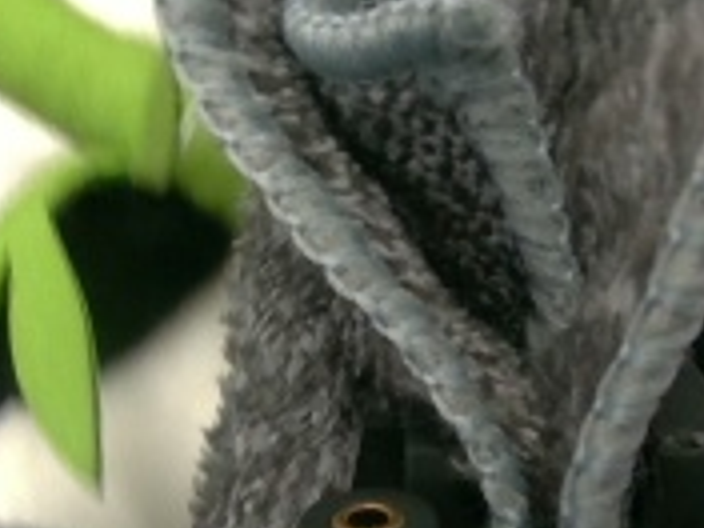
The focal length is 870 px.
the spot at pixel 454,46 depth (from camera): 83 mm.
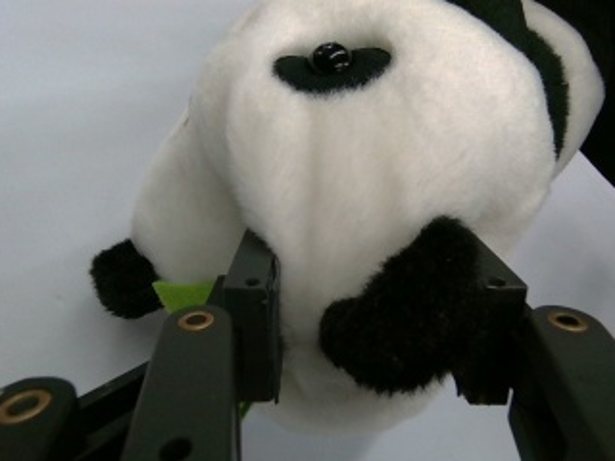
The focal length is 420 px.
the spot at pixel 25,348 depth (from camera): 136 mm.
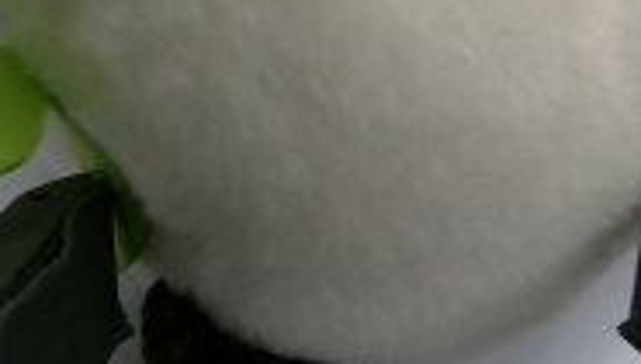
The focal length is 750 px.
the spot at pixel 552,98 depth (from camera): 95 mm.
